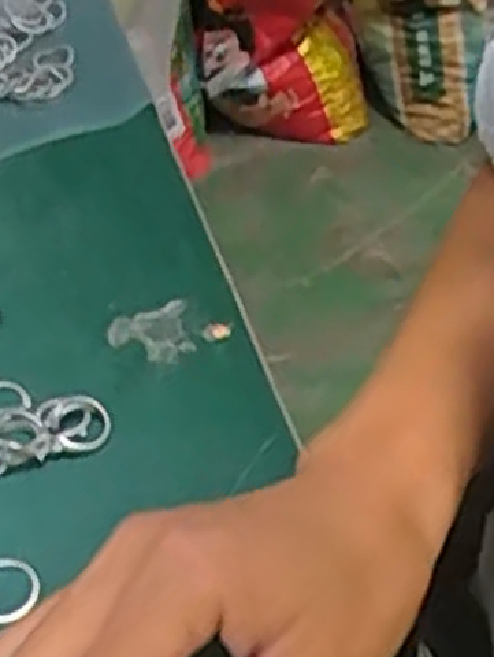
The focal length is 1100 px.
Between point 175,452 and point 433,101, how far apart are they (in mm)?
1626

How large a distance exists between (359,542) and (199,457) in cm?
10.9

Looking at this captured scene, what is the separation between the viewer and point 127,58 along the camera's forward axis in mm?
571

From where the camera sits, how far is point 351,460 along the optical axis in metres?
0.307

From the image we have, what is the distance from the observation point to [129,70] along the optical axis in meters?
0.559

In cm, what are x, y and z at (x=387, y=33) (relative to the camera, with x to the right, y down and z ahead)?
(23.3, -49.2, 185.6)

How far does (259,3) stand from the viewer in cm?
177.8

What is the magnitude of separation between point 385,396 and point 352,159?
60.40 inches

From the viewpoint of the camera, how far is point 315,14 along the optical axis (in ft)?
6.078

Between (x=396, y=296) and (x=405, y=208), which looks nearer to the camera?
(x=396, y=296)

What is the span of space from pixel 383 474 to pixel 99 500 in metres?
0.108

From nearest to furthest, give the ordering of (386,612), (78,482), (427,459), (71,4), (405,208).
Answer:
1. (386,612)
2. (427,459)
3. (78,482)
4. (71,4)
5. (405,208)

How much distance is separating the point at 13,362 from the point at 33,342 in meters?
0.013

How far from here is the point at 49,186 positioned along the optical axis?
49.2cm

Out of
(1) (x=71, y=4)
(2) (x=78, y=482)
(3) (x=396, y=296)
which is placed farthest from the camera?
(3) (x=396, y=296)

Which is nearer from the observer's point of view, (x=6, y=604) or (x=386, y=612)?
(x=386, y=612)

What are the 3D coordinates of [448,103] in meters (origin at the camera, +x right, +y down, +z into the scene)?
(0.339, -0.382, 1.899)

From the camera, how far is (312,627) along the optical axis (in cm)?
25.6

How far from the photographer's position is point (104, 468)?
37.3 cm

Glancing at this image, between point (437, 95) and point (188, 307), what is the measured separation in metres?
1.551

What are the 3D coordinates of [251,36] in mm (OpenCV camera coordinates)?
(6, -478, 1800)

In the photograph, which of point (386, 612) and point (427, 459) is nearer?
point (386, 612)

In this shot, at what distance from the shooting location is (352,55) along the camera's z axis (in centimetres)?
189.6
